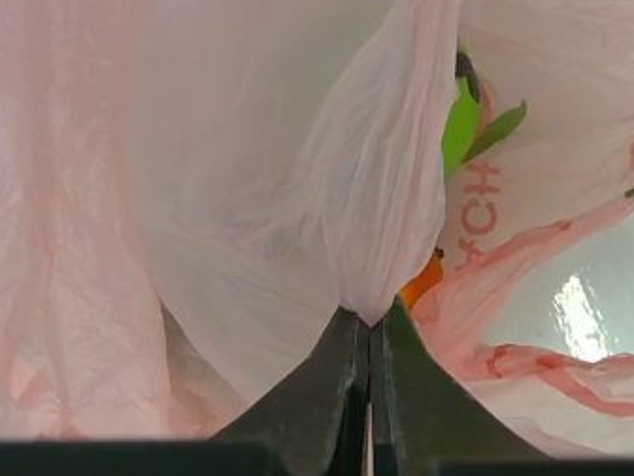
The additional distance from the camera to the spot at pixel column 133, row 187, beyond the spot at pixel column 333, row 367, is 163 mm.
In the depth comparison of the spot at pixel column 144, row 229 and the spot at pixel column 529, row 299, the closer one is the spot at pixel column 144, row 229.
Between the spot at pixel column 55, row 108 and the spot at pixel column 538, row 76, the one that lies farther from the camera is the spot at pixel column 538, row 76.
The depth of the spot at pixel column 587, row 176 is 310 mm.
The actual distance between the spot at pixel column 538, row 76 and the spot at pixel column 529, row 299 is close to 104 mm.
